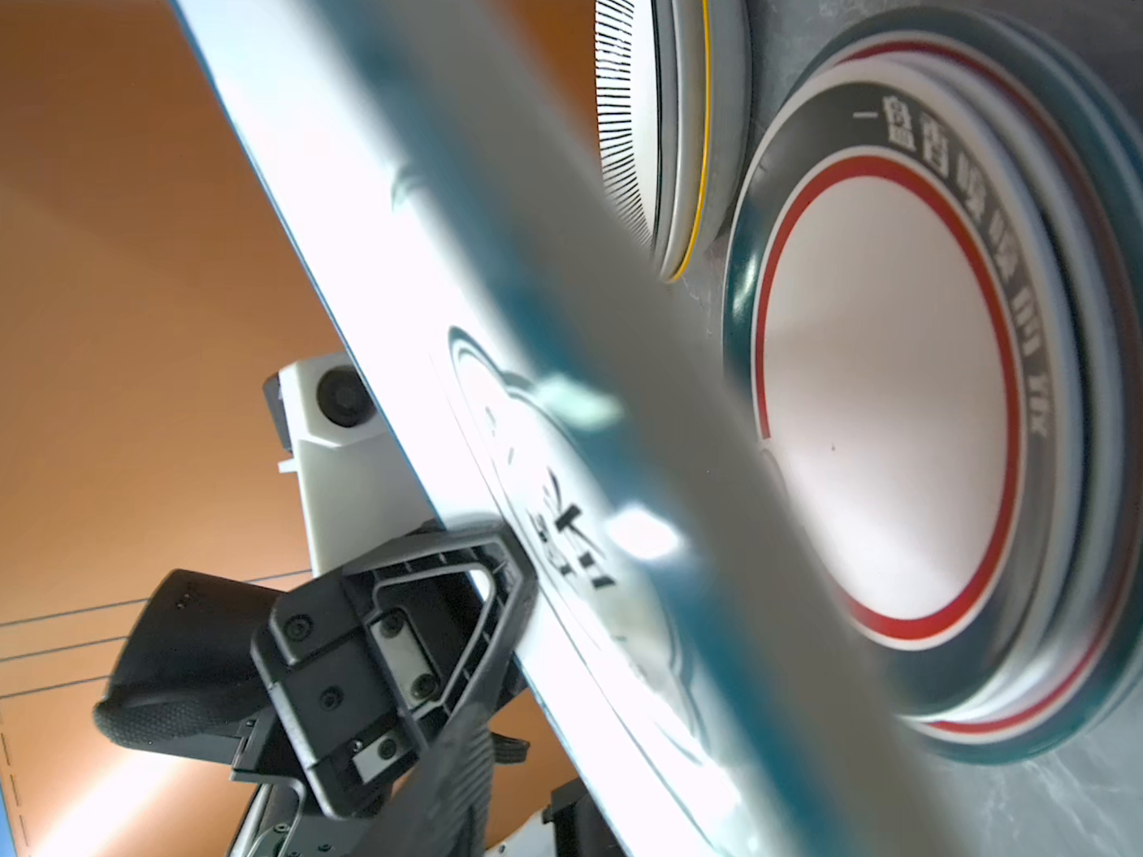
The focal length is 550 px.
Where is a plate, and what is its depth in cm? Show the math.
Position in the image: (908, 380)
Endpoints: (795, 94), (1028, 607)
Apparent span = sqrt((1028 - 795)**2 + (607 - 94)**2) = 563 px
True span ~ 14.8 cm
Distance from the camera = focal length * true span / apparent span = 550 * 14.8 / 563 = 14.5 cm
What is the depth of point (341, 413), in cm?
20.4
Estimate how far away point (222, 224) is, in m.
0.59
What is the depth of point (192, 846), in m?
0.65
